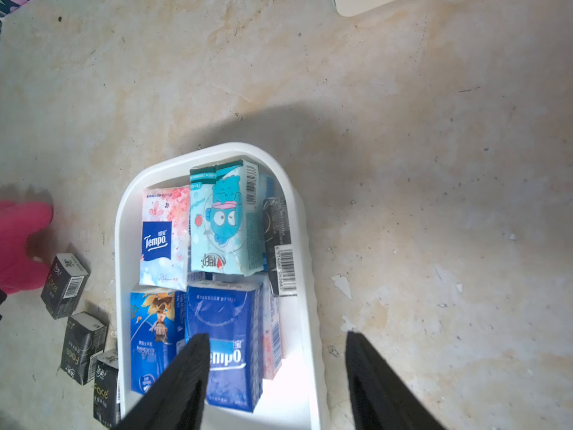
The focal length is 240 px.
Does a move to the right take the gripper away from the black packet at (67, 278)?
Yes
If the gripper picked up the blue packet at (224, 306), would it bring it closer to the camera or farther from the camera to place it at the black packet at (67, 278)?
Farther
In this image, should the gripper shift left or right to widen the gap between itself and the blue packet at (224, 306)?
Right
